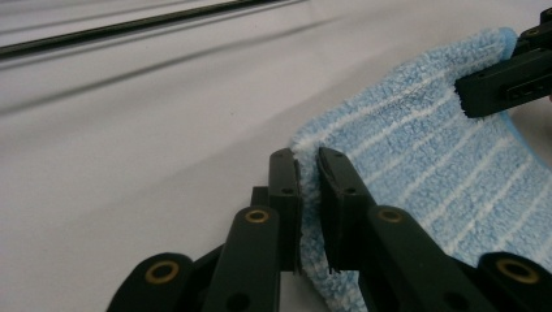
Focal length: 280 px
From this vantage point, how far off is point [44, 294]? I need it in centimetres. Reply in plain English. Maybe 8.7 centimeters.
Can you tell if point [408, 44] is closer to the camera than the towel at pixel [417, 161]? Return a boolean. false
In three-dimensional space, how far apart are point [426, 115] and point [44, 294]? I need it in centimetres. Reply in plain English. Roughly 16.1 centimeters in a straight line.
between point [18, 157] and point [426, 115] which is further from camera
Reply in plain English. Point [426, 115], I'd say.
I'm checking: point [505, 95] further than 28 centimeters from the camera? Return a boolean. false
